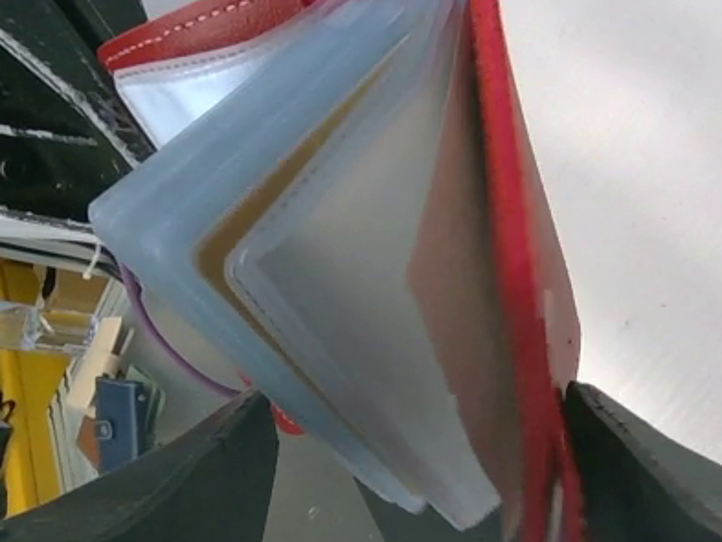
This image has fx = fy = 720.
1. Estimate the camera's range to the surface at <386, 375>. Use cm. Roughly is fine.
10 cm
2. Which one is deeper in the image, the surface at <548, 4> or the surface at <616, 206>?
the surface at <548, 4>
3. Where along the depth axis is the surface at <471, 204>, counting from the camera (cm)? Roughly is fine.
11 cm
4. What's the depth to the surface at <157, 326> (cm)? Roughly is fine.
77 cm
